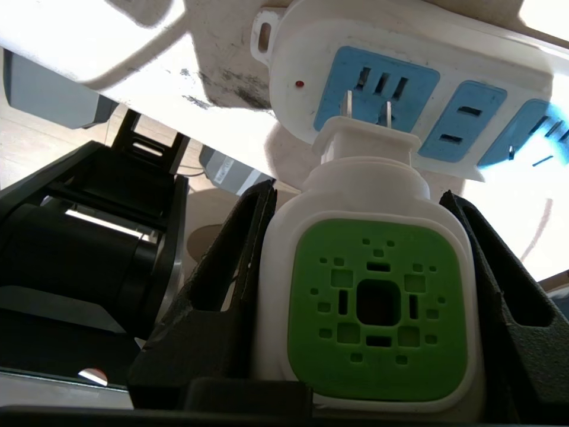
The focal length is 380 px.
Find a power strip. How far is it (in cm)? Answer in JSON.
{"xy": [523, 111], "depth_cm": 13.2}
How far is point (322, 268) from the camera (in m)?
0.079
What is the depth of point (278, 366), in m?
0.074
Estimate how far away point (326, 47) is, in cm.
11.4
